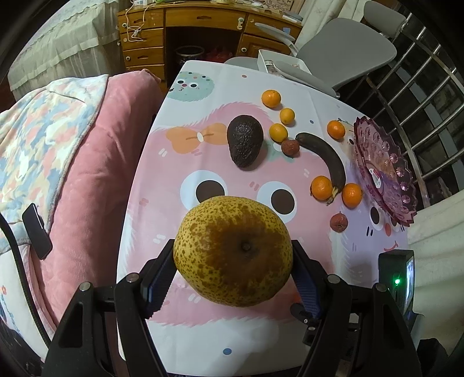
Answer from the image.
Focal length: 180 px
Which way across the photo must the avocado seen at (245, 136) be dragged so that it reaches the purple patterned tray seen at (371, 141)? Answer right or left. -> Right.
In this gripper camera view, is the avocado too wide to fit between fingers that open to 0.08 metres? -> No.
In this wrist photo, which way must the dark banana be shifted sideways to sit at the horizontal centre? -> Left.
